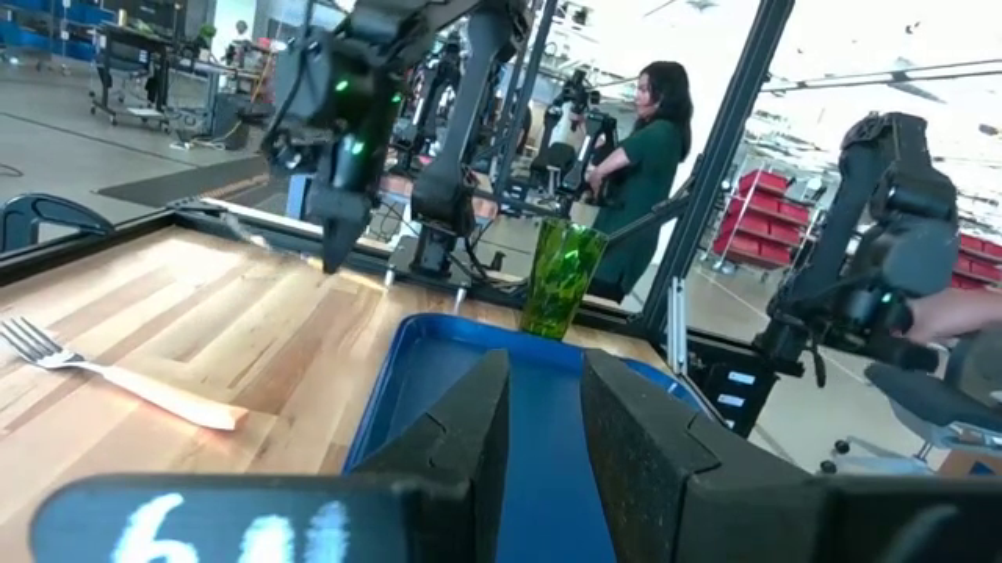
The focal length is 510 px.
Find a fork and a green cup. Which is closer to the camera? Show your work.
Fork: pixel (204, 412), depth ≈ 36.1 cm
Green cup: pixel (572, 243), depth ≈ 66.5 cm
Comparison: 36.1 < 66.5
Closer to the camera: fork
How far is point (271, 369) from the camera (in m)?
0.450
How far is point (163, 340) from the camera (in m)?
0.444
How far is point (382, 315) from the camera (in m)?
0.626
